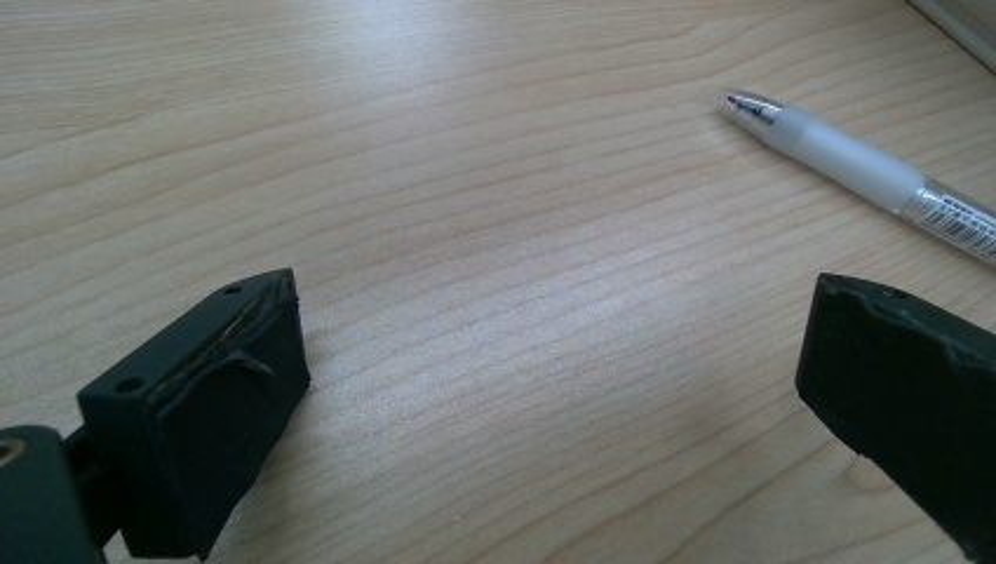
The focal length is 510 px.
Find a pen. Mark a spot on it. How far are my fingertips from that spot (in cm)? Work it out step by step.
Where the fingertips would meet: pixel (543, 291), depth ≈ 11.2 cm
Pen: pixel (879, 177), depth ≈ 13.0 cm
Ahead = object depth - fingertip depth = 13.0 - 11.2 = 1.8 cm
Right of the fingertips ≈ 8.9 cm
Down from the fingertips ≈ -2.9 cm
Straight-line distance = √(ahead² + right² + down²) = √(1.8² + 8.9² + (-2.9)²) = 9.5 cm
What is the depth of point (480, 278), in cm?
11.2
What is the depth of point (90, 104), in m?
0.119
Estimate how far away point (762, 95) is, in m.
0.153
